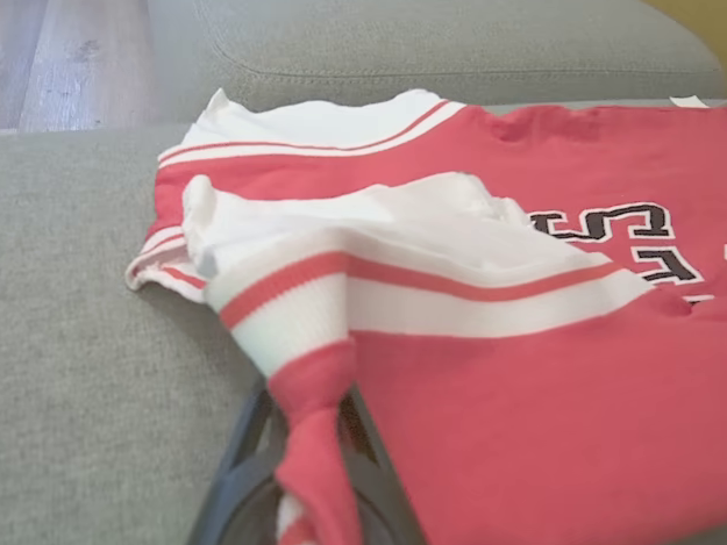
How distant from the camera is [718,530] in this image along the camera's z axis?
0.14 m

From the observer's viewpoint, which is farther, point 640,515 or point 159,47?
point 159,47

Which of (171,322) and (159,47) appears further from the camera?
(159,47)

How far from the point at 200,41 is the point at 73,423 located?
476mm

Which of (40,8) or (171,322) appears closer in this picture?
(171,322)

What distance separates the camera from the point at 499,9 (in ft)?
1.90

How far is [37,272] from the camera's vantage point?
18.5 cm

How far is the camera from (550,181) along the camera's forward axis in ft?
0.88

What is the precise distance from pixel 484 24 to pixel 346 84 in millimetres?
159

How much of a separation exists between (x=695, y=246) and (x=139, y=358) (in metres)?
0.21

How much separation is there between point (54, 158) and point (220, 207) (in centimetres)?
13.0

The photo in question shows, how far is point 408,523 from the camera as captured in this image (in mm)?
69

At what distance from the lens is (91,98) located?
111.8cm

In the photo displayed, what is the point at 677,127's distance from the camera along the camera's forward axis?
34.1cm

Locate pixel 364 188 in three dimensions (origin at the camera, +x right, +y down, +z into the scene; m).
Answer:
(0.000, -0.031, 0.220)

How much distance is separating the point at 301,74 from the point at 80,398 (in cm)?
38.4

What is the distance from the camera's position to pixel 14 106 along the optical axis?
105.6cm

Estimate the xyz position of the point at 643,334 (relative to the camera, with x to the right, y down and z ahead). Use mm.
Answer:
(83, 19, 178)

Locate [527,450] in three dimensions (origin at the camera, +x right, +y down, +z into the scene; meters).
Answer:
(0.040, 0.044, 0.139)

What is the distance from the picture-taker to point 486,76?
20.79 inches

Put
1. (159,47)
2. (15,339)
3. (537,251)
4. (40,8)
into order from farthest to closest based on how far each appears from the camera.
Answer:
1. (40,8)
2. (159,47)
3. (537,251)
4. (15,339)

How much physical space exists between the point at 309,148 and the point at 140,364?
5.64 inches

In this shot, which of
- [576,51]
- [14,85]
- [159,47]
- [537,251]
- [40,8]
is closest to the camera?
[537,251]
